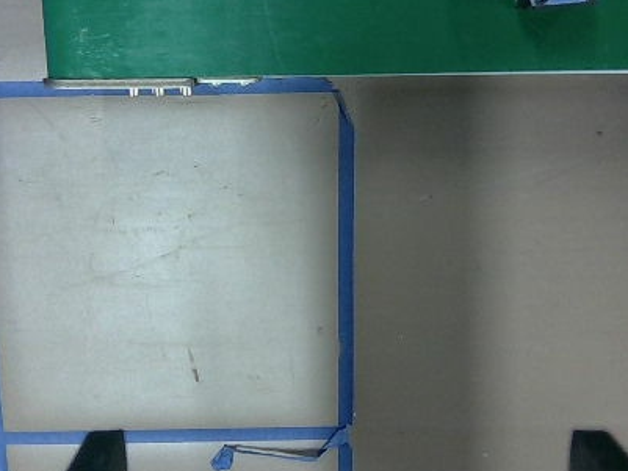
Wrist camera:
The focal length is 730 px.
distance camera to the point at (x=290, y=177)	18.3in.
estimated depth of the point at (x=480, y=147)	18.2in.
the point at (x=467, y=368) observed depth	19.8in.
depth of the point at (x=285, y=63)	14.7in.
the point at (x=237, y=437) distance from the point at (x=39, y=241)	7.4in.
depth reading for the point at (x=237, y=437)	20.1in.
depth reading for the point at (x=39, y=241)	18.5in.
